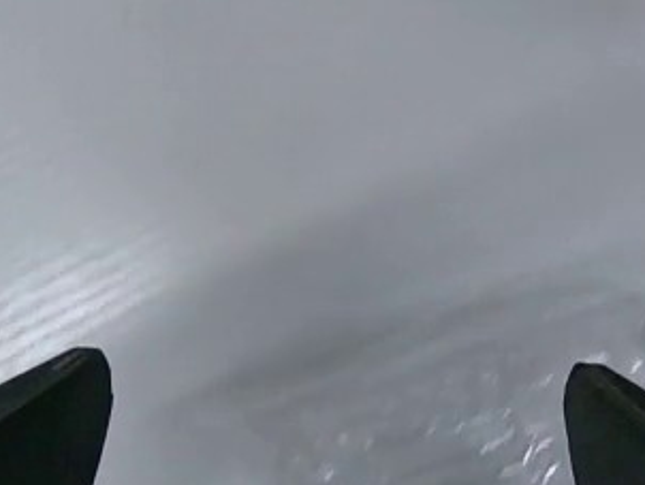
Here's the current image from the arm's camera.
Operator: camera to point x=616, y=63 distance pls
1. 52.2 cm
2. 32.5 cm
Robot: 2
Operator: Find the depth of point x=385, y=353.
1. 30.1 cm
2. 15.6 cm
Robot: 1
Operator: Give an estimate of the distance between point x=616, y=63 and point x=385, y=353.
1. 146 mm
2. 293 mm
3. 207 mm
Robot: 1
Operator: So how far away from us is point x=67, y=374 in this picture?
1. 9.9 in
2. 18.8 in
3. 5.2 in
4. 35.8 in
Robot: 3
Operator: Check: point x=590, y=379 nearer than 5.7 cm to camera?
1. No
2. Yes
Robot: 1
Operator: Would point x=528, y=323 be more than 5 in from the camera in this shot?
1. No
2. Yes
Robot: 2
